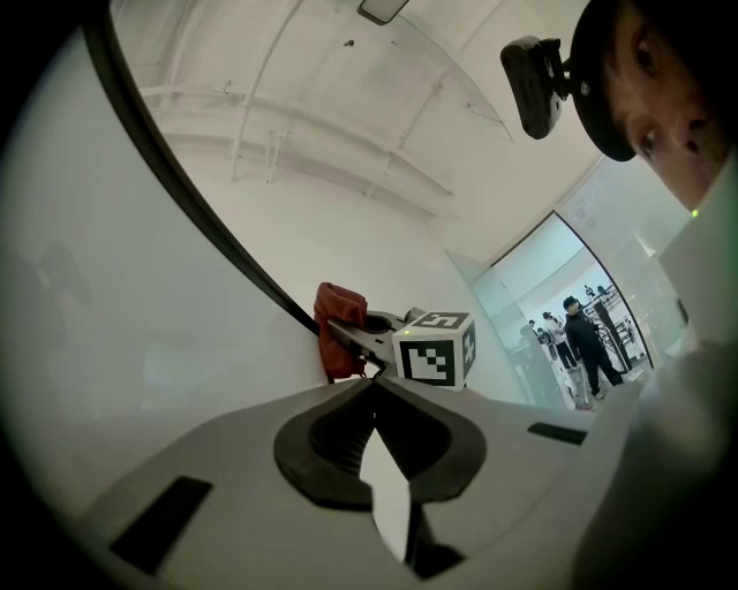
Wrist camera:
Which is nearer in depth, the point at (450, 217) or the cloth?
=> cloth
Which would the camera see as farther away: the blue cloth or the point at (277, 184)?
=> No blue cloth in this image
